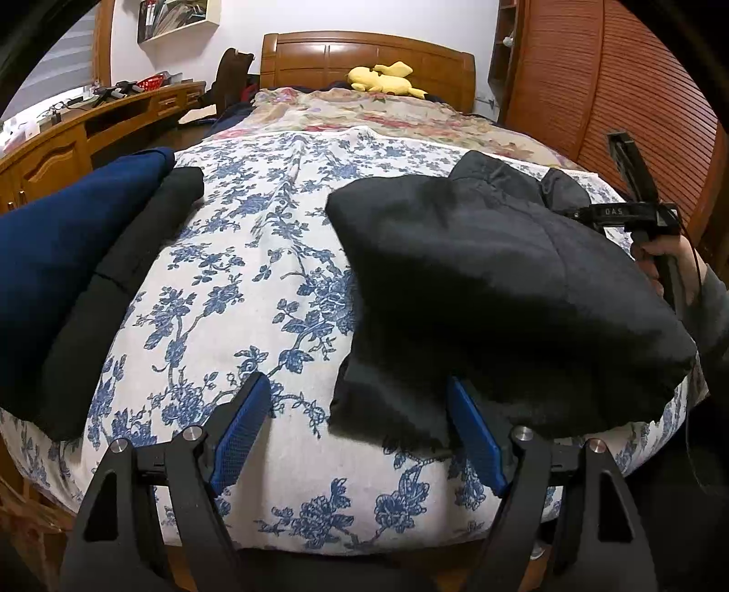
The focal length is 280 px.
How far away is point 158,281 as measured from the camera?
184 millimetres

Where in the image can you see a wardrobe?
[606,91]

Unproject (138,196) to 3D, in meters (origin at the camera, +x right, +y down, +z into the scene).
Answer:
(-0.201, -0.103, 0.187)

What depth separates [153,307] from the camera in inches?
6.50

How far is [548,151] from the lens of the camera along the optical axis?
0.73 m

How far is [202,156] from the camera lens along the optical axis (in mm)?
451

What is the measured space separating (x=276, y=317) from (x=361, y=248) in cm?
8.3

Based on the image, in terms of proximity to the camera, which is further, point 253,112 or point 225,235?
point 253,112

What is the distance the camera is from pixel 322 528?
94mm

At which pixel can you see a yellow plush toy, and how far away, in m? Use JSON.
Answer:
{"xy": [385, 80], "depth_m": 1.204}

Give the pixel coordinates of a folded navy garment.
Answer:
(59, 255)

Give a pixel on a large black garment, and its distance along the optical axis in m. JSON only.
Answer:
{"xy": [492, 292], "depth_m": 0.095}

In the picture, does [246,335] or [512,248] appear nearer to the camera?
[512,248]

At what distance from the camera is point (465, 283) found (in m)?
0.10

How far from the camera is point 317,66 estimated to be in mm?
1210

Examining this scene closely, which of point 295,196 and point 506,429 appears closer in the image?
point 506,429

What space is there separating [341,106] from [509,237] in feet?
4.22

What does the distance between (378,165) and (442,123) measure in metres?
0.85

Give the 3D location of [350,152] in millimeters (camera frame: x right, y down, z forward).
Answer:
(-12, -295, 481)

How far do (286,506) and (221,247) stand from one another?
0.22 m

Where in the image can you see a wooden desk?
(91,132)

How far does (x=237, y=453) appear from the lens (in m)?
0.08

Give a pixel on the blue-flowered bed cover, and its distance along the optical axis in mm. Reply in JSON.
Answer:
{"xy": [255, 273], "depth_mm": 202}
